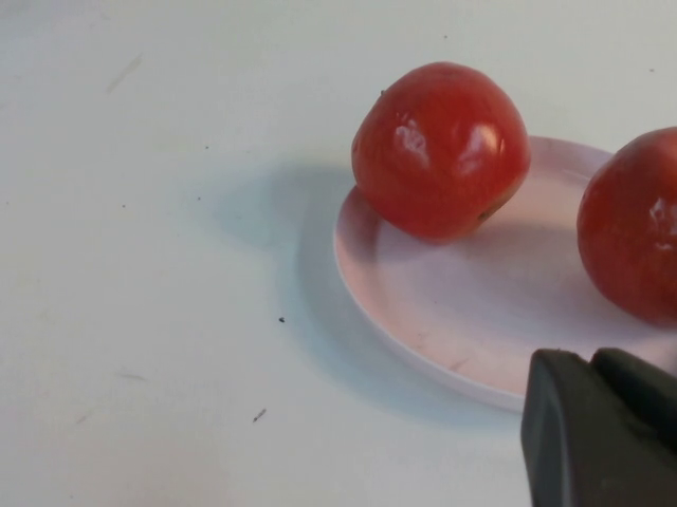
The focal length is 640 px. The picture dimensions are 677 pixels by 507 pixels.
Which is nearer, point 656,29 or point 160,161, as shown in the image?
point 160,161

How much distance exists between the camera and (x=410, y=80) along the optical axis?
0.946 feet

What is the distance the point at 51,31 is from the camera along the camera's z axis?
53.0 centimetres

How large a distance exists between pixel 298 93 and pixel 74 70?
170 millimetres

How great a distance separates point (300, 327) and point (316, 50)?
0.29 meters

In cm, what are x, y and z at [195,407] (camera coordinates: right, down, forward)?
(-5.6, 5.6, 25.6)

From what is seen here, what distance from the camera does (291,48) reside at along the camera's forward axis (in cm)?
50.6

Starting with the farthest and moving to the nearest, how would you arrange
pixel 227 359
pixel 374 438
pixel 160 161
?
pixel 160 161 → pixel 227 359 → pixel 374 438

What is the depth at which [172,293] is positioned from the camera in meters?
0.30

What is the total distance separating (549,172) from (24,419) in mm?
290

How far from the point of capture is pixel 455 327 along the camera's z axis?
11.18 inches

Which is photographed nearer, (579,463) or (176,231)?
(579,463)

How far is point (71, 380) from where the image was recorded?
26.7 centimetres

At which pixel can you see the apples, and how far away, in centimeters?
(442, 150), 27.4 centimeters

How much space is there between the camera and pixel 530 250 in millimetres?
321

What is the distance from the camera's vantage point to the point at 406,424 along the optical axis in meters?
0.25

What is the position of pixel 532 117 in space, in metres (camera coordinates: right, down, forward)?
(0.130, -0.099, 0.425)

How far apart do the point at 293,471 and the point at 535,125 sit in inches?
11.29
